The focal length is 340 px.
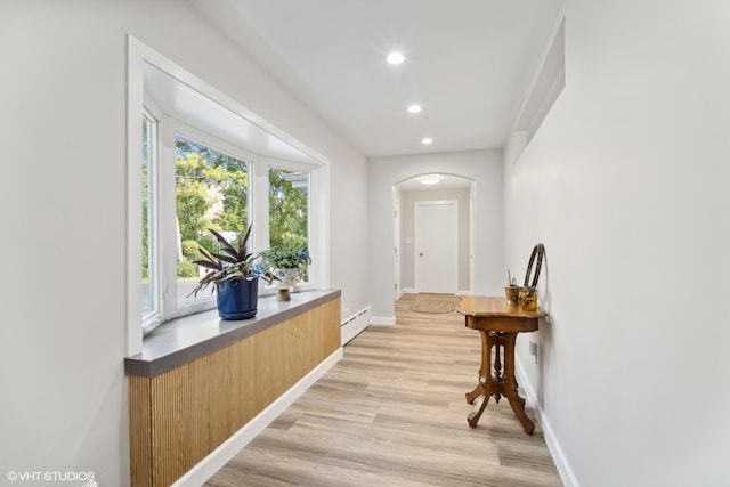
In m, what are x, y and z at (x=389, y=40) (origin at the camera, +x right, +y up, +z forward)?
(0.15, 1.26, 2.12)

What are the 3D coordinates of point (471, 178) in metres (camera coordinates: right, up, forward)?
(1.45, 0.89, 4.65)

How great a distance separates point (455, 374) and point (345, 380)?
3.34 feet

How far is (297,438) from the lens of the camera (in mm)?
2125

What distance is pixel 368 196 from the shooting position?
505cm

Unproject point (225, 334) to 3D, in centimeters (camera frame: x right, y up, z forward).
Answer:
(-77, -50, 188)

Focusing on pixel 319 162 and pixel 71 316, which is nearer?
pixel 71 316

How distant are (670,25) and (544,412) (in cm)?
208

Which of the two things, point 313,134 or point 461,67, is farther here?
point 313,134

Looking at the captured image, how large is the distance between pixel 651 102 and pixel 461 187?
6.93m

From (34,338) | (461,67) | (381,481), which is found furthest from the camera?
(461,67)

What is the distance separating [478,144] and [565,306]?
10.0 feet

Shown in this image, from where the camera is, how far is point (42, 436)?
1.13 metres

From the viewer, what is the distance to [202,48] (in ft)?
6.24

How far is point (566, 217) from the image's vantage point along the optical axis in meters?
1.71

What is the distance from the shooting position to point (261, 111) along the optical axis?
2479 mm

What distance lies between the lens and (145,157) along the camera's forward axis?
206 cm

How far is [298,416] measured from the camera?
7.81 ft

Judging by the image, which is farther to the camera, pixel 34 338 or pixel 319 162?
pixel 319 162

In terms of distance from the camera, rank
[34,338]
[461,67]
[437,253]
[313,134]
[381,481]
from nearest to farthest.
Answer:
[34,338] < [381,481] < [461,67] < [313,134] < [437,253]

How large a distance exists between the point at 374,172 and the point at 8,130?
167 inches

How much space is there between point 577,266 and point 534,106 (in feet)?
6.38

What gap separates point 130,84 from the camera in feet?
4.66
